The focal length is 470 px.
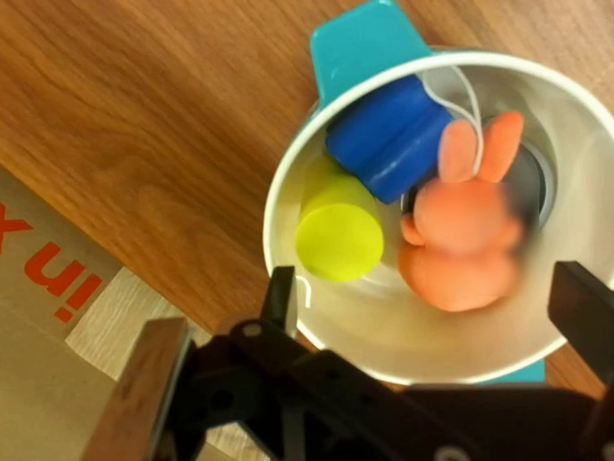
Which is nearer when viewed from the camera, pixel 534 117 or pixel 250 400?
pixel 250 400

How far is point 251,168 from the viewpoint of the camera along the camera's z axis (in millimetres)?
215

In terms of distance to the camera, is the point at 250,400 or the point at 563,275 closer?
the point at 250,400

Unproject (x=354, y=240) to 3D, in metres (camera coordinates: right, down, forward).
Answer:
(0.016, 0.003, 0.160)

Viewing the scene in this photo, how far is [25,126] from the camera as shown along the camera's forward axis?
21.4 centimetres

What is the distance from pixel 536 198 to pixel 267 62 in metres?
0.13

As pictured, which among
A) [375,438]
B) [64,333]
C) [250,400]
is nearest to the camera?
[375,438]

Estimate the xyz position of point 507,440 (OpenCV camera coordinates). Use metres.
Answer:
(0.035, 0.037, 0.080)

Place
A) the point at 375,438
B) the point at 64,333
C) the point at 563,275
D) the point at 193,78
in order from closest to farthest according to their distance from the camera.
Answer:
the point at 375,438
the point at 563,275
the point at 193,78
the point at 64,333

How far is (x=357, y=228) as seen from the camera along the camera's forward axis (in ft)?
0.52

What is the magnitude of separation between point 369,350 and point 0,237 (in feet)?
0.60

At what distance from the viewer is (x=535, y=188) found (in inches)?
7.55

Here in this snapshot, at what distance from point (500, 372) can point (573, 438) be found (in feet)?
0.34

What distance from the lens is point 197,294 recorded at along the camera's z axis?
24.7 cm

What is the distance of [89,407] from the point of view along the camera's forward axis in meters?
0.22

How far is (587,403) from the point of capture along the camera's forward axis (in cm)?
8.7

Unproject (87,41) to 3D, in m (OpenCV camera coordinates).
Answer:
(-0.089, -0.077, 0.197)

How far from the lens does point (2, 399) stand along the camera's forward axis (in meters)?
0.20

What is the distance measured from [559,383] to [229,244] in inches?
7.93

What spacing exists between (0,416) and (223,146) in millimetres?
141

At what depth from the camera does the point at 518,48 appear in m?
0.18

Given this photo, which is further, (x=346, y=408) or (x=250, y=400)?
(x=250, y=400)

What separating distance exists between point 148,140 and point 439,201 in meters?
0.13
